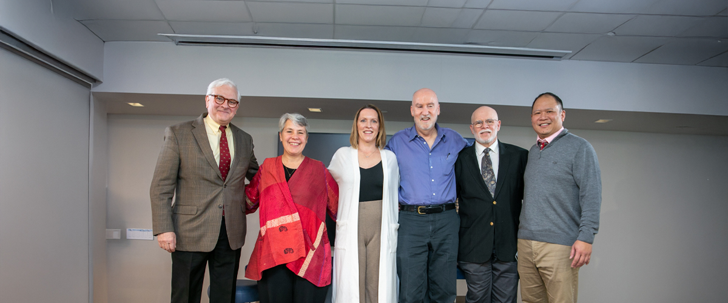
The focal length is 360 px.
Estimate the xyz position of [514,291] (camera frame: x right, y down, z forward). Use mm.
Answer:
(985, 918, 2381)

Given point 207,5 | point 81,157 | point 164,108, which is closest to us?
point 207,5

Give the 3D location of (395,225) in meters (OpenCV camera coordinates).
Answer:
(0.19, 0.45, 2.21)

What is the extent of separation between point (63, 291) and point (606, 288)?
5.70 metres

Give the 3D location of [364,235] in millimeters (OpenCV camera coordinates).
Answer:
(6, 509, 2199)

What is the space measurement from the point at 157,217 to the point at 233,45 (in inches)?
75.8

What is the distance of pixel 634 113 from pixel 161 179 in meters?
4.23

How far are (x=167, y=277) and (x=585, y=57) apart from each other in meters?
5.05

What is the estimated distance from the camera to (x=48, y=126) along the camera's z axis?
2781 millimetres

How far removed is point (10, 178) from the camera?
243 centimetres

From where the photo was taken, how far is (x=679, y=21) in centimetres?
281

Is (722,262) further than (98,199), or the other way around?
(722,262)

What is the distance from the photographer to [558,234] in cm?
214

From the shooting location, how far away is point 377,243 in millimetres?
2205

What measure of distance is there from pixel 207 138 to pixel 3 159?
1447 millimetres

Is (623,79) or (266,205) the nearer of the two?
(266,205)

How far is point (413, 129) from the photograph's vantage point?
8.16 ft

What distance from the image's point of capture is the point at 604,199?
4586mm

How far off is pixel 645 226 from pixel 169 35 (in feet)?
18.9

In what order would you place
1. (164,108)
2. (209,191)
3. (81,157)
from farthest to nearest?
(164,108) > (81,157) > (209,191)

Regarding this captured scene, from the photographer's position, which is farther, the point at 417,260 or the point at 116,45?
the point at 116,45

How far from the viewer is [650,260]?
4559mm

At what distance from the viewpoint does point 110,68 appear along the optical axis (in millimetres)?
3326
